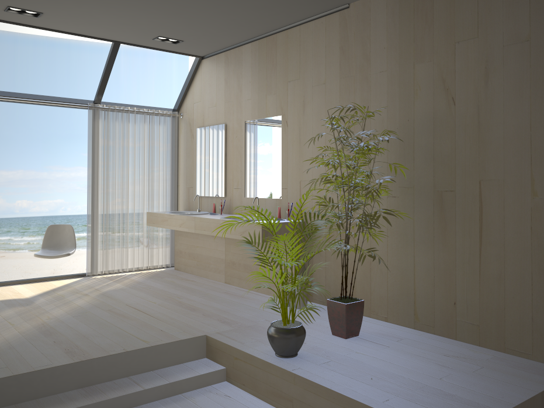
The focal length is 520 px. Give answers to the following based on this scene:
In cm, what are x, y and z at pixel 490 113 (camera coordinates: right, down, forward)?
(152, -63, 355)

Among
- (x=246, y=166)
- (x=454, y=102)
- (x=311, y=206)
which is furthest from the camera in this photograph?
(x=246, y=166)

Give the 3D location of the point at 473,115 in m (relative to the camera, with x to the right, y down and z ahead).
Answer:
(1.44, -0.63, 3.65)

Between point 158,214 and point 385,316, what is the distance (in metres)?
3.22

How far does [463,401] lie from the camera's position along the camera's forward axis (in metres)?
2.76

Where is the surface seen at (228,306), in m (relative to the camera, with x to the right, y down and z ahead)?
(-0.40, 0.94, 4.88)

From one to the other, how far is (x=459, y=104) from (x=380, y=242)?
1304mm

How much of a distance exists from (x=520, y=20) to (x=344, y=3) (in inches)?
64.9

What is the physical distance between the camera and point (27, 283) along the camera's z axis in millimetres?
5938

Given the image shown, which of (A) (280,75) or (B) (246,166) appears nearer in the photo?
(A) (280,75)

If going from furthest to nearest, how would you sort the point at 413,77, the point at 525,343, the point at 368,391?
the point at 413,77, the point at 525,343, the point at 368,391

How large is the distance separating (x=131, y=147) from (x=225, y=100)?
141 cm

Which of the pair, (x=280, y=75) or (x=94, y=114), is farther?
(x=94, y=114)

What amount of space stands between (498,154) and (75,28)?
169 inches

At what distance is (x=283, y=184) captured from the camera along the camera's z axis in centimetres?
532

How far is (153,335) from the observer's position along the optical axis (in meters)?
3.95

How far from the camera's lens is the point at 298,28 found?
16.7ft

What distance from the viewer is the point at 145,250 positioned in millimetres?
6748

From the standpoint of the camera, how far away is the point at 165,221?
20.4 ft

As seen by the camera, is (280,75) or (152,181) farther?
(152,181)

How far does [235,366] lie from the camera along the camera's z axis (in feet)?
12.0

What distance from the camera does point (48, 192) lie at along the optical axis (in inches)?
611

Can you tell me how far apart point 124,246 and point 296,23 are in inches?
137
